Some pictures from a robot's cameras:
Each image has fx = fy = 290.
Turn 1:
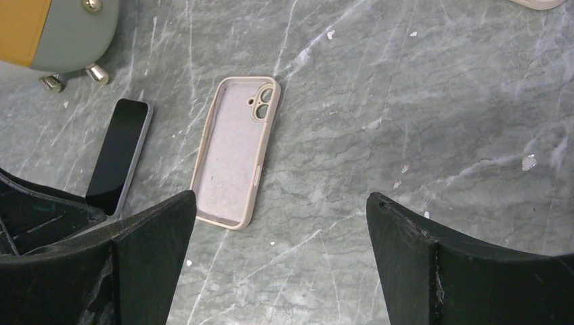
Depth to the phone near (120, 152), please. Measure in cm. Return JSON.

{"estimate_cm": 36.6}

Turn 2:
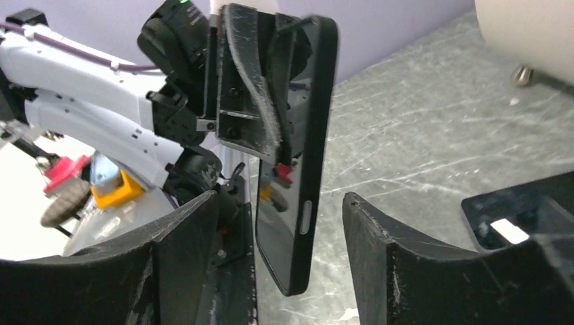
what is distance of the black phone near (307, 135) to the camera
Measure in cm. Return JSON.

{"estimate_cm": 16.1}

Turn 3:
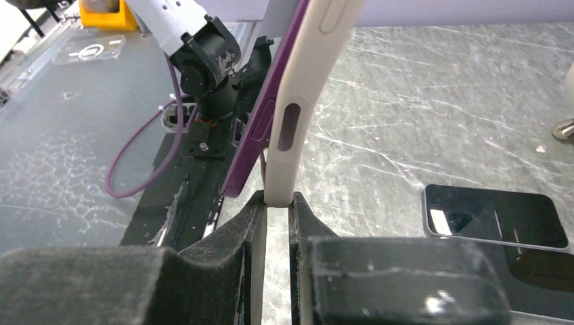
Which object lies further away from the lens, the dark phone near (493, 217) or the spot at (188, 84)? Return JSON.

{"estimate": "spot at (188, 84)"}

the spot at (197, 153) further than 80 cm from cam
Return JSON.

{"estimate": false}

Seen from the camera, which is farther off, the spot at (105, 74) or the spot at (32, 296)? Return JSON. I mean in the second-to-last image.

{"estimate": "spot at (105, 74)"}

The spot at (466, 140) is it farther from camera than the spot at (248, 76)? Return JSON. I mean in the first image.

{"estimate": false}

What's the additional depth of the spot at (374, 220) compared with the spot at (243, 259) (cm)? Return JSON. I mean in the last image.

{"estimate_cm": 29.6}

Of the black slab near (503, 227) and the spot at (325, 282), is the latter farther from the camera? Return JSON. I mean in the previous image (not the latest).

{"estimate": true}

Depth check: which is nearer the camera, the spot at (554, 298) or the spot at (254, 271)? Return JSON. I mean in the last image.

{"estimate": "spot at (254, 271)"}

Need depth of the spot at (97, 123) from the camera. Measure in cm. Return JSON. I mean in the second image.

{"estimate_cm": 39.3}

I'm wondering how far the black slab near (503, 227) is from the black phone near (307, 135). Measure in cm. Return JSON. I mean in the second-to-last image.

{"estimate_cm": 25.8}

